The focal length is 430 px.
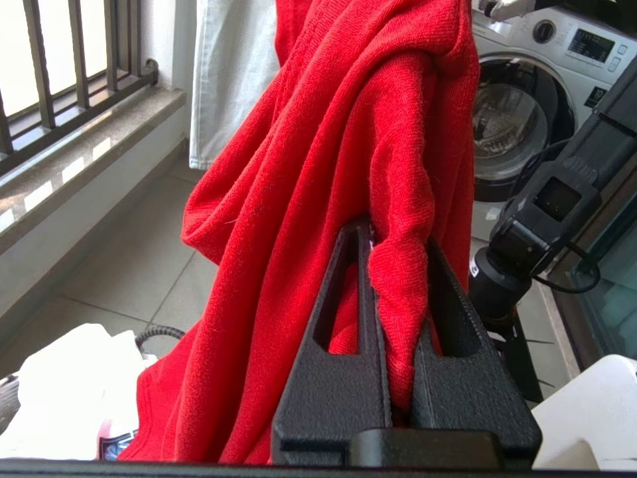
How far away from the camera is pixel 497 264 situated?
0.559m

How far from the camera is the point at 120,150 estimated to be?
1.172 m

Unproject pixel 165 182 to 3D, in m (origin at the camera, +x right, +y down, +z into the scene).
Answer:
(-0.537, -0.199, 1.556)

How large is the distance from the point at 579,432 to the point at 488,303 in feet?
0.997

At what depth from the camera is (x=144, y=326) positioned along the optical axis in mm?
1092

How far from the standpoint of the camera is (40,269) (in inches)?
39.83

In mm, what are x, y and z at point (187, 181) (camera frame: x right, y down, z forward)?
(-471, -207, 1590)

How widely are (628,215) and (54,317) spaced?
2.056 metres

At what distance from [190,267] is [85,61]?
598 millimetres

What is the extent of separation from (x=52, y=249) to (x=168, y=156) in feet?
2.021

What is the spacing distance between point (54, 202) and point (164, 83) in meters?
0.640

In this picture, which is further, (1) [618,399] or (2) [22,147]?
(2) [22,147]

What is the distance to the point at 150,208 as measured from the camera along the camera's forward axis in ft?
4.685

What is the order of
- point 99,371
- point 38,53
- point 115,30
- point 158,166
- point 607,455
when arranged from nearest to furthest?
point 607,455, point 99,371, point 38,53, point 115,30, point 158,166

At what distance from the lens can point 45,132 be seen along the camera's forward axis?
1.015m

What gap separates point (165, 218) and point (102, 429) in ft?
3.110

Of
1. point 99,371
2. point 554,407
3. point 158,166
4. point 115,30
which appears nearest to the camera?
point 554,407

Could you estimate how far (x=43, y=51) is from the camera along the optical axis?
95.3cm

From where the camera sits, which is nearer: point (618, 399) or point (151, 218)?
point (618, 399)

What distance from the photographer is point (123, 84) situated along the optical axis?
1.304 m

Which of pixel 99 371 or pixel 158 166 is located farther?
pixel 158 166

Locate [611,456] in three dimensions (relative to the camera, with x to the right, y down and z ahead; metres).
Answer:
(0.183, 0.136, 0.254)

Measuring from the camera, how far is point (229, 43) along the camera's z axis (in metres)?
0.816
